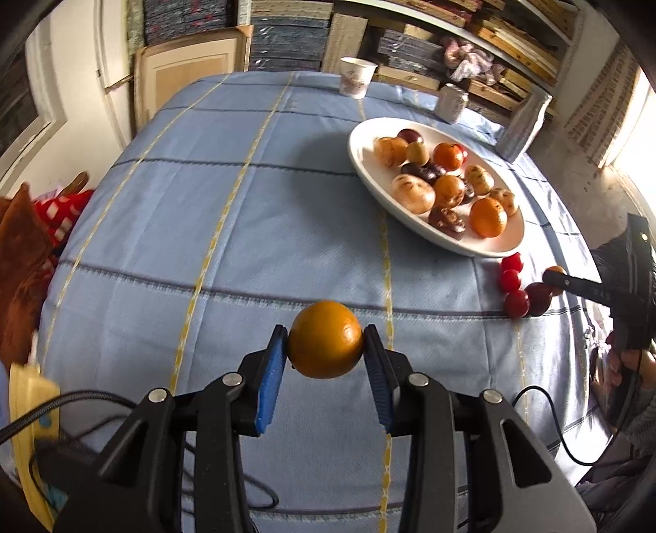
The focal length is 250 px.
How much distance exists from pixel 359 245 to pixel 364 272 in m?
0.028

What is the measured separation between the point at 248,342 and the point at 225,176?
0.187 m

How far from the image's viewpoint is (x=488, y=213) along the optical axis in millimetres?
227

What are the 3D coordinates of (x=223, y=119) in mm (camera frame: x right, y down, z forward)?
(-159, -237, 322)

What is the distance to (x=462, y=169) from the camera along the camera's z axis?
327 mm

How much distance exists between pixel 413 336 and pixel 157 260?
0.230 m

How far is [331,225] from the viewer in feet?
0.779

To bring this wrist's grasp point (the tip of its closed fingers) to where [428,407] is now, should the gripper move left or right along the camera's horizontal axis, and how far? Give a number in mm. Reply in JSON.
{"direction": "right", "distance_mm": 31}

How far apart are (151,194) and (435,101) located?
0.662 metres

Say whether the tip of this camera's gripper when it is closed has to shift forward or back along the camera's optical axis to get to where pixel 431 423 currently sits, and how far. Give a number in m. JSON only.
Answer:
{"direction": "back", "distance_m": 0.074}

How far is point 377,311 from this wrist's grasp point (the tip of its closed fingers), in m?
0.080

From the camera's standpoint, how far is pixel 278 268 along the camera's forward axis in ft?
0.674

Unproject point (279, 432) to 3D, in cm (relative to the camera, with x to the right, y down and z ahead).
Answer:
(-3.0, 10.8, 14.1)

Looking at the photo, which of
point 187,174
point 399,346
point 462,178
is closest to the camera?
point 399,346

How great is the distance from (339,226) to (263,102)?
31.5cm

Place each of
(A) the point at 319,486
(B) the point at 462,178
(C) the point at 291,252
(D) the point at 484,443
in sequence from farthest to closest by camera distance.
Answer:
(B) the point at 462,178
(C) the point at 291,252
(A) the point at 319,486
(D) the point at 484,443

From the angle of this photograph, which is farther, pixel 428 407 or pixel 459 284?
pixel 459 284

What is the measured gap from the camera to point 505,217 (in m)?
0.229

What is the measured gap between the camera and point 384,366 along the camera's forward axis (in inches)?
3.40

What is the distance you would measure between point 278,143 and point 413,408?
12.84 inches

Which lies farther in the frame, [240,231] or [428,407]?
[240,231]

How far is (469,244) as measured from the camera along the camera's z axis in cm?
24.0

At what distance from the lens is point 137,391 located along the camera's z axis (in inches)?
5.23

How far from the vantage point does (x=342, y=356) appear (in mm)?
105

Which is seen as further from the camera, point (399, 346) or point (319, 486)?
point (399, 346)

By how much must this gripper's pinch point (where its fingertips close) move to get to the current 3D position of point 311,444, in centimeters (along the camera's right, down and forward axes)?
(-0.8, 8.2, 0.9)

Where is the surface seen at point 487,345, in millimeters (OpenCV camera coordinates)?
(153, 71, 194)
